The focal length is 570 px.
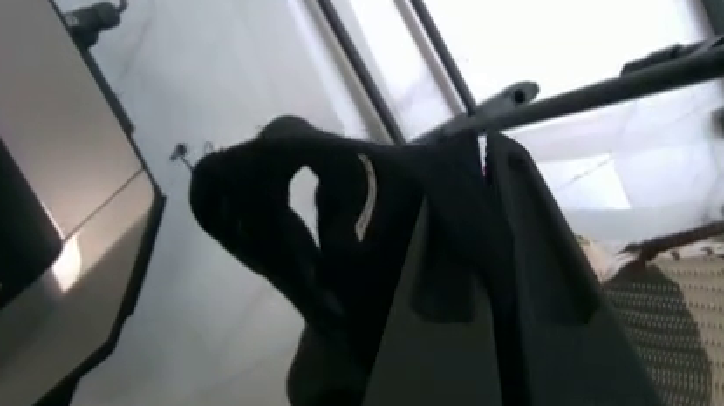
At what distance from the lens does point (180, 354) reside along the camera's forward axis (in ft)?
2.855

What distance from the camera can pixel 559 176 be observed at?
1057mm

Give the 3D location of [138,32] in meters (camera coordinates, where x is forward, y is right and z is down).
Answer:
(0.868, -0.329, -0.256)

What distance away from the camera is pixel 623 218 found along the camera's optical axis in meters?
1.105

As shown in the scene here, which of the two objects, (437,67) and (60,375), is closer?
(60,375)

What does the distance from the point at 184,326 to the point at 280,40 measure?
464 mm

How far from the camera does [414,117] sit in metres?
0.990

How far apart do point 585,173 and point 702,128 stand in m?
0.326

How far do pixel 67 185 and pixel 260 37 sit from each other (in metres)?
0.445

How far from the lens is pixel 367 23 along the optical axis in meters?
0.971

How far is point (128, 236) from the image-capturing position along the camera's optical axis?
582 mm

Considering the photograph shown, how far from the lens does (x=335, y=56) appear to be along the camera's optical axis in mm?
957

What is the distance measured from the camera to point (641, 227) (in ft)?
3.667

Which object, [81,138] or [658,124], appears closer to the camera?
[81,138]

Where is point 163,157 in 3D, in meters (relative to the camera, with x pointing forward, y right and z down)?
(0.873, -0.290, -0.069)

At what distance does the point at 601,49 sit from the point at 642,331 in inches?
22.01

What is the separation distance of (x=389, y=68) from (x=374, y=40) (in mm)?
55

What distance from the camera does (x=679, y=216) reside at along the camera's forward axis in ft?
3.755

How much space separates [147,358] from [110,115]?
40.6 centimetres

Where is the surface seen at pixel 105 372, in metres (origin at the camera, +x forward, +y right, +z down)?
(0.829, -0.344, 0.228)

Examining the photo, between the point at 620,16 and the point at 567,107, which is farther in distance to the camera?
the point at 620,16
